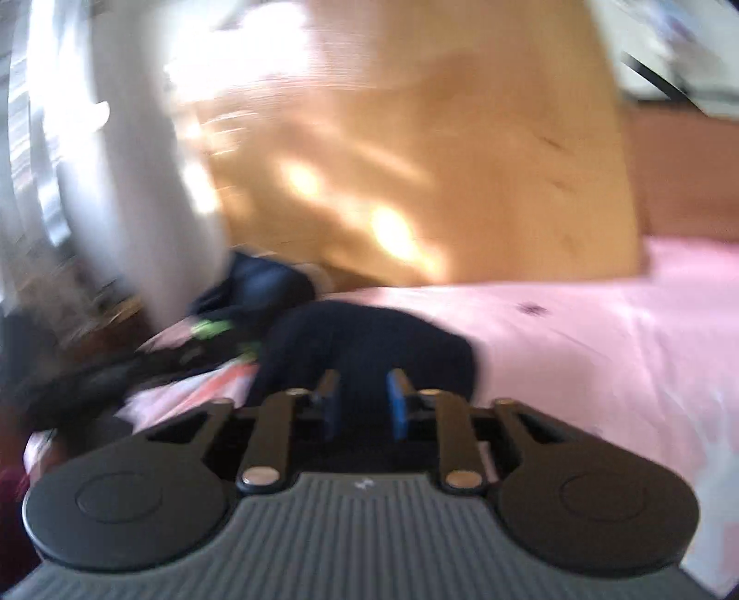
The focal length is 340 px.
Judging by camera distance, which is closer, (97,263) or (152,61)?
(152,61)

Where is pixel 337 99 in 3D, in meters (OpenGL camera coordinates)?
(-0.041, 0.316, -0.456)

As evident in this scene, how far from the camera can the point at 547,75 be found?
0.313 meters

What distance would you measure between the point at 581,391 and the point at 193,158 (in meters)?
0.791

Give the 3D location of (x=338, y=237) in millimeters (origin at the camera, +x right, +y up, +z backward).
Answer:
(-45, 117, -580)

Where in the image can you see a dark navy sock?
(370, 342)

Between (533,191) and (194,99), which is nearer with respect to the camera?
(533,191)

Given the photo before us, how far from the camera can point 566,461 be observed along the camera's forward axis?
0.186 feet

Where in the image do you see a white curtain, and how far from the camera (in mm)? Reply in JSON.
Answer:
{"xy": [130, 185], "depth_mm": 673}

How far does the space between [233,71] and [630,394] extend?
747 mm

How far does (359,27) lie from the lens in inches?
14.98

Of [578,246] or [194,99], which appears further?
[194,99]

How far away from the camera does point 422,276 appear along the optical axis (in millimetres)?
537

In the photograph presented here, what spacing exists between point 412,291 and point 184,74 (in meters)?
0.664

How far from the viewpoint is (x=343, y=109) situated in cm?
46.1

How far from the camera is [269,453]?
65mm

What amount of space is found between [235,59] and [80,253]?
716 millimetres

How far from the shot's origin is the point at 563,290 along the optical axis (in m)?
0.421

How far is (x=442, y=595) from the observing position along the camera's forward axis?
0.105 ft
